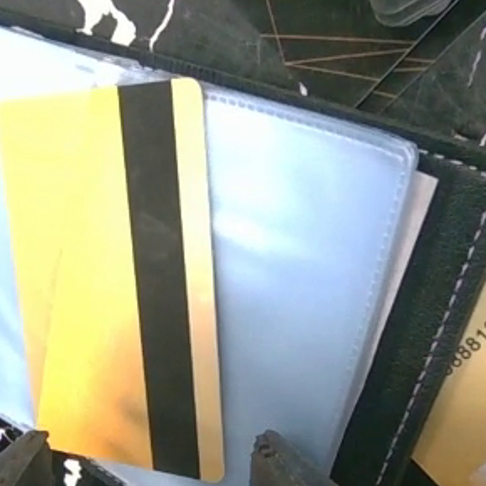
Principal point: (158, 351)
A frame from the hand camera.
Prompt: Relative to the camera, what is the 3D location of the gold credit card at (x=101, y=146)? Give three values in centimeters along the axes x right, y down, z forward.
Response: (-1.2, -4.3, 15.4)

